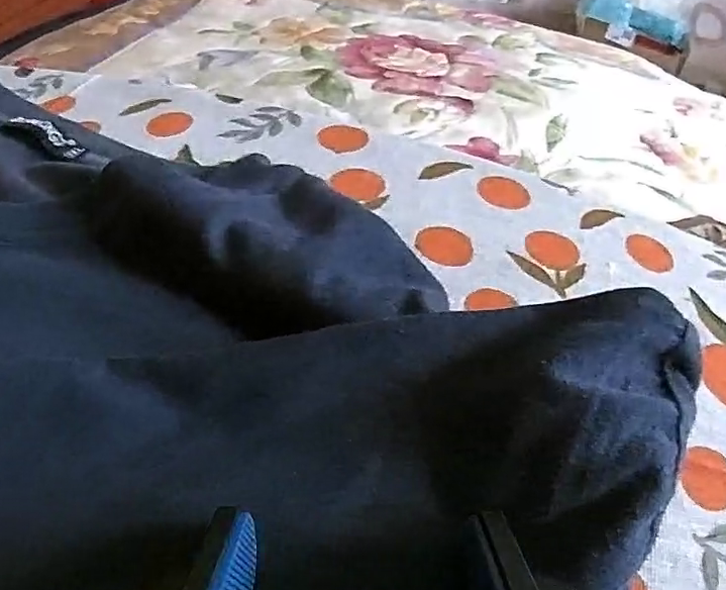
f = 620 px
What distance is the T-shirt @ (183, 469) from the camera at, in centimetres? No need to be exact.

It's 13 cm away.

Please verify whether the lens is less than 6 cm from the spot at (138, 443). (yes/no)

no

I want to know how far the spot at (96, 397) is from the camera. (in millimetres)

Depth: 142 mm.

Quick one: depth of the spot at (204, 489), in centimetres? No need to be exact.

Looks like 13 cm.

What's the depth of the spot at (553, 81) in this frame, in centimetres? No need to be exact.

Around 91 cm.

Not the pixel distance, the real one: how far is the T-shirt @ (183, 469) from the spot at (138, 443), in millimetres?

Roughly 13 mm in a straight line.

